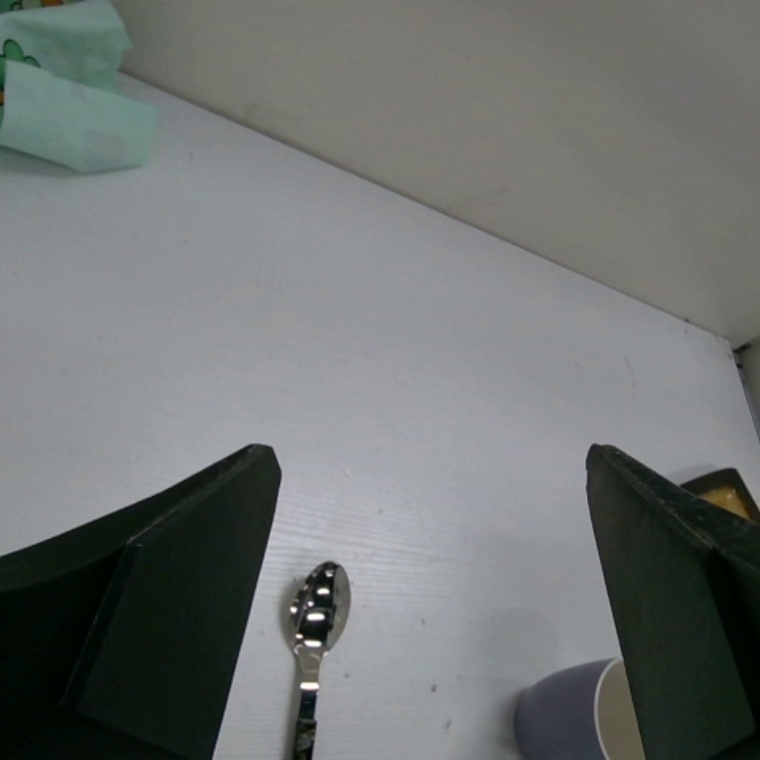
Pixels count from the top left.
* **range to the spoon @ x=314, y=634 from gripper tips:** 308 mm
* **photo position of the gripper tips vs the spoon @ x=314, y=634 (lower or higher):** higher
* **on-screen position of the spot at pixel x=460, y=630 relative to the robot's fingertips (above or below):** below
